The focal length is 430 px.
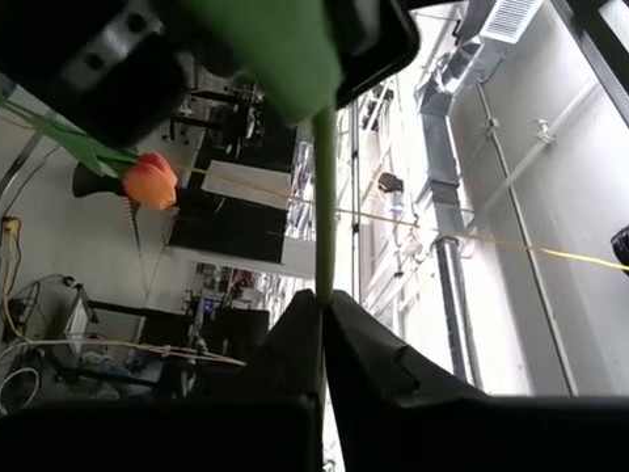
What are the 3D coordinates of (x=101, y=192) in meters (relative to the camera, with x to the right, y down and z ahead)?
(-1.582, -0.324, 3.003)

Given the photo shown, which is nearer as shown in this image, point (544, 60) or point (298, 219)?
point (544, 60)

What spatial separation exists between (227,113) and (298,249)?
6.431 feet

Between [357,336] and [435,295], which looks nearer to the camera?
[357,336]

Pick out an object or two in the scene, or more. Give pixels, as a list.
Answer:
- green stem (323, 197)

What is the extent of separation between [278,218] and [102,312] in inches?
109.22

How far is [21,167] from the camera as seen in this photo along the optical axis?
211.7 cm

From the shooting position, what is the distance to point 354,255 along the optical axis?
16.395 feet

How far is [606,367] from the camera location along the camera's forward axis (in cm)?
226.5

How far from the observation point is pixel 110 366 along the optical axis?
2.947 metres

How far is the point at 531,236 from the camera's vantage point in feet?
9.850

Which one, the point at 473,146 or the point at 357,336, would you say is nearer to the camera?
the point at 357,336

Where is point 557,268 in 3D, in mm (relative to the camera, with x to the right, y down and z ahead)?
(1490, 200, 2712)

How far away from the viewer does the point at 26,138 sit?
212.1 cm

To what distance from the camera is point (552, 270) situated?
275.6 cm

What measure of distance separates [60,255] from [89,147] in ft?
9.288

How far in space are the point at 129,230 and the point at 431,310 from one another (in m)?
2.986

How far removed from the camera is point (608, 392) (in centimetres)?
222.4
